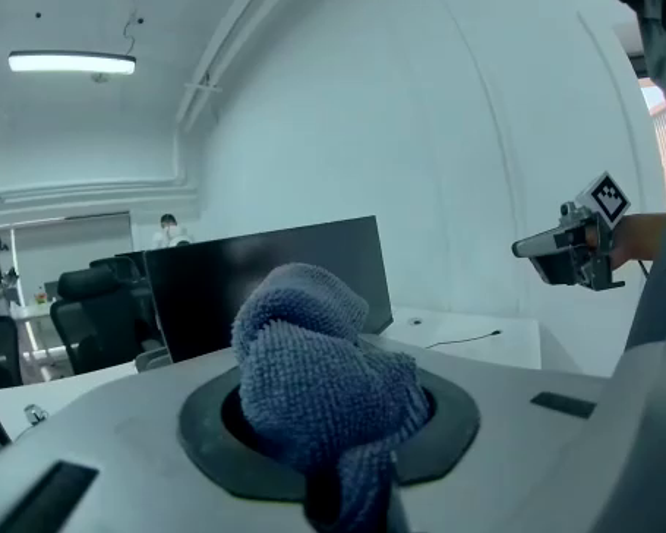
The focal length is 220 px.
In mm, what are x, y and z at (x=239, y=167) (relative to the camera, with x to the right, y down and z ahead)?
(-900, -931, 1858)

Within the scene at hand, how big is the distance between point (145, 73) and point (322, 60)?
2.028 metres

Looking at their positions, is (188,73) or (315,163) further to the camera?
(188,73)

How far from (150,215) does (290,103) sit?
233.5 cm

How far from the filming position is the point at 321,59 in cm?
102.1

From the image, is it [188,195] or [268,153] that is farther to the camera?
[188,195]

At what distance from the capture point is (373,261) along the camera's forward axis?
677 millimetres

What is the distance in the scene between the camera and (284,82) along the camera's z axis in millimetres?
1263

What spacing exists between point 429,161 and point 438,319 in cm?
68.5

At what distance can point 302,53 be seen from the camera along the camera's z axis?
109.3 cm

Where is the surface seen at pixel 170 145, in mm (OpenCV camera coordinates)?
(-2039, -1447, 2076)

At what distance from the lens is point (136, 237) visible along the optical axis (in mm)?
2161

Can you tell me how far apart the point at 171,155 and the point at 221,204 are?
1003mm

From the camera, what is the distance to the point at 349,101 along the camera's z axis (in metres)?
1.005

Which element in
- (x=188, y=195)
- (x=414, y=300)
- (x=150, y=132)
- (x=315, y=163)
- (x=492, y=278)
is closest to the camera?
(x=492, y=278)

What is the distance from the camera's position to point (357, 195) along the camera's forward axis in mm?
1131

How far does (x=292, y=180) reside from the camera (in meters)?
1.431

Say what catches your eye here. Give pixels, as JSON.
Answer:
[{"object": "blue cloth", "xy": [321, 366]}]
